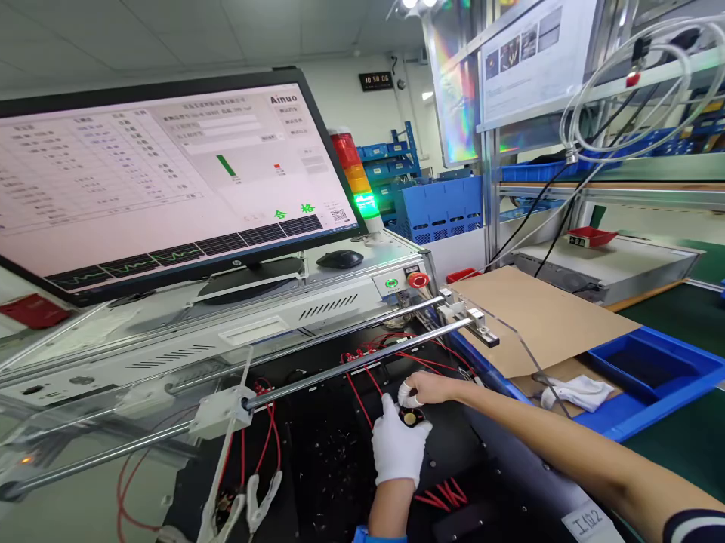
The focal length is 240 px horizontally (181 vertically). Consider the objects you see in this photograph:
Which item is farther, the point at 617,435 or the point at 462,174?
the point at 462,174

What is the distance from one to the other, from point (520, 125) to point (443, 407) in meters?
1.228

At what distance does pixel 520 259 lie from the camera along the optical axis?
91.7cm

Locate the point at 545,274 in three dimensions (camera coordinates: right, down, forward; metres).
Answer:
(0.707, 0.015, 0.813)

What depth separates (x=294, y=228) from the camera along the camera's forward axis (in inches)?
18.43

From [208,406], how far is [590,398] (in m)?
0.632

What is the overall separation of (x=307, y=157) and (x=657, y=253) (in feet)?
3.709

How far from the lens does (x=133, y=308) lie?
0.562m

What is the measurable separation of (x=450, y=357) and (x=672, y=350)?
476mm

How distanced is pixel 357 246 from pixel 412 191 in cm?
40.8

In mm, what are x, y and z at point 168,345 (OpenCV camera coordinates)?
(-287, 150, 412)

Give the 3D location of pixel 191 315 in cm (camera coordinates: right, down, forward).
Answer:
(-27.2, 9.7, 44.1)

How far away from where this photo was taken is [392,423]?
344 millimetres

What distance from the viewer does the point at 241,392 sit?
34.7 centimetres

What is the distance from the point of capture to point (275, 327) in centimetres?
41.9

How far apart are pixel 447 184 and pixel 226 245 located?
0.741m

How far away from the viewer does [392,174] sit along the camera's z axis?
345.9cm

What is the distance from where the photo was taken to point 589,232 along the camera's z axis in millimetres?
835

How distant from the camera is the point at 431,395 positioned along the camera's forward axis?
365mm

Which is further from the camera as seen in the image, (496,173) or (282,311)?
(496,173)
